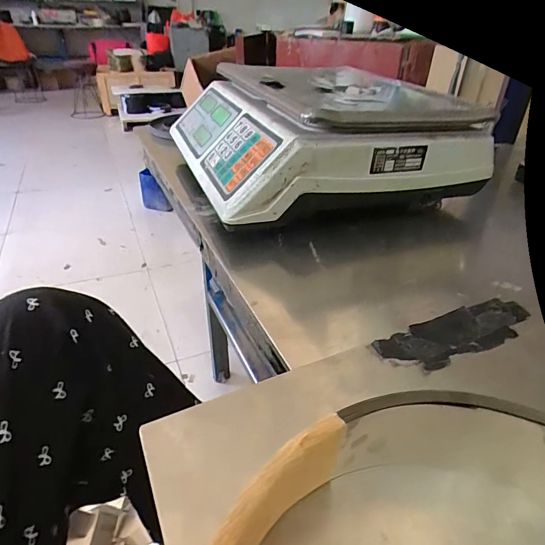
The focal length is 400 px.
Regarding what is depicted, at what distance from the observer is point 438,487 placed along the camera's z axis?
0.648ft

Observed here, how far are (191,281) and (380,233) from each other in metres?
1.435

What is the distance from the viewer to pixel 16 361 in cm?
34.7

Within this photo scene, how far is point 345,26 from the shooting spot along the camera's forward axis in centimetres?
130.0

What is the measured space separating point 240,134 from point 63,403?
0.325 metres

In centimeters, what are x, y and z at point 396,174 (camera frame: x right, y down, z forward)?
(13.0, -10.3, 42.0)

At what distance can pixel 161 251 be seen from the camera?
5.975 feet

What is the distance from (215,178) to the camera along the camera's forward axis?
0.429m

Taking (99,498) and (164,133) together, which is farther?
(164,133)

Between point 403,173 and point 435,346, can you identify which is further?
point 403,173

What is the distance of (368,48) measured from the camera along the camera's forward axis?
1.041 m

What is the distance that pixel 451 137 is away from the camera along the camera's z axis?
0.422m

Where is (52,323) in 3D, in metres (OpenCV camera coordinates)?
(-0.206, 0.048, 0.374)

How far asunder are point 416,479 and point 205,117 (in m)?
0.498

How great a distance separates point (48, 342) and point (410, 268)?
39.5 centimetres

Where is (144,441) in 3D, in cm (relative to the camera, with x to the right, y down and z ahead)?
(-7.0, 9.2, 21.8)

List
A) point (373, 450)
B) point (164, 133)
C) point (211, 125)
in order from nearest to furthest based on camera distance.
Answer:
1. point (373, 450)
2. point (211, 125)
3. point (164, 133)

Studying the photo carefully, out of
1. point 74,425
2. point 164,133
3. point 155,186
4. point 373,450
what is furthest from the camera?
point 155,186

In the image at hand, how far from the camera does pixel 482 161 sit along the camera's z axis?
446mm

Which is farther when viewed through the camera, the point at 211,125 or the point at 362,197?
the point at 211,125

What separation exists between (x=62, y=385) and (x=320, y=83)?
42.0 centimetres

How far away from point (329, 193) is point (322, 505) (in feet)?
0.939

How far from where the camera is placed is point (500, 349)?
27.8cm
